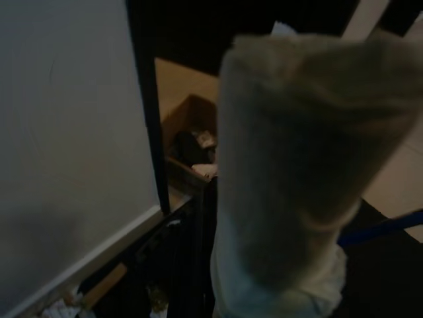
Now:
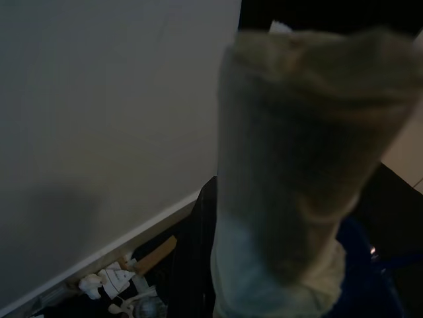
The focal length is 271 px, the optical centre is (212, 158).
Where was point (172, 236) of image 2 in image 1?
[120, 264]
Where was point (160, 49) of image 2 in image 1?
[58, 98]
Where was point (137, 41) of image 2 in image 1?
[28, 95]
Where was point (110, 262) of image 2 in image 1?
[54, 300]
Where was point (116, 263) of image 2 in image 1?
[61, 300]
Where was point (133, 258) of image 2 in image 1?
[79, 292]
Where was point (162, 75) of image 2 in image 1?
[67, 120]
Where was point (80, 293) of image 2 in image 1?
out of view
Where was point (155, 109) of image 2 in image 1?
[69, 151]
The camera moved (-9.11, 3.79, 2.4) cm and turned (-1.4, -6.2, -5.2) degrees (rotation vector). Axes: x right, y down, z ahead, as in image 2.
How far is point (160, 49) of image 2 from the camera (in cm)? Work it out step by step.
Same point in image 1: (58, 98)
Lens distortion: small
Without the rotation = (58, 98) rotated by (1.4, 6.2, 5.2) degrees = (100, 82)
Parallax in x = 100 − 160 = -60 px
Pixels from centre = 100 − 212 = -112 px
Depth = (focal length × move right − pixels from centre × move ahead) / parallax = (271 × (-9.11) − (-112) × 2.4) / (-60) = (-2468.81 − (-268.8)) / (-60) = -2200.01 / (-60) = 36.7 cm
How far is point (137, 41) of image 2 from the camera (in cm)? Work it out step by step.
Same point in image 1: (28, 95)
Lens distortion: small
Without the rotation = (28, 95) rotated by (1.4, 6.2, 5.2) degrees = (73, 78)
Parallax in x = 73 − 137 = -64 px
Pixels from centre = 73 − 212 = -139 px
Depth = (focal length × move right − pixels from centre × move ahead) / parallax = (271 × (-9.11) − (-139) × 2.4) / (-64) = (-2468.81 − (-333.6)) / (-64) = -2135.21 / (-64) = 33.4 cm
